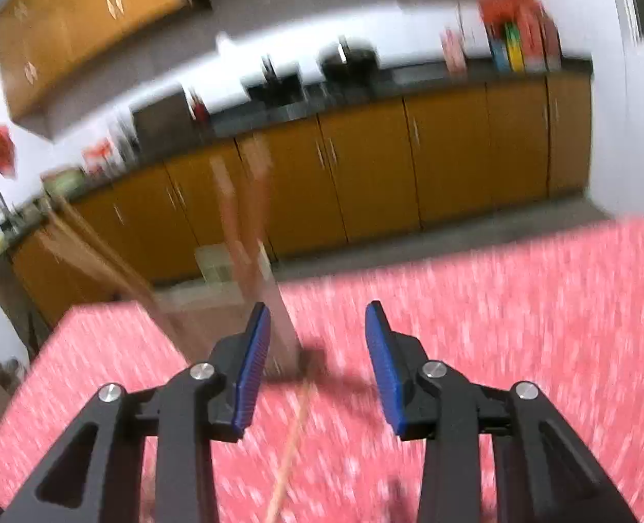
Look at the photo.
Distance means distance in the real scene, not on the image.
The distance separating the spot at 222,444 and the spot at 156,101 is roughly 79.5in.
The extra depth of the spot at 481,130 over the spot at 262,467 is 39.3in.
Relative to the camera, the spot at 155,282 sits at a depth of 67.9in.
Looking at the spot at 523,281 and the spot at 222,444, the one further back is the spot at 523,281.
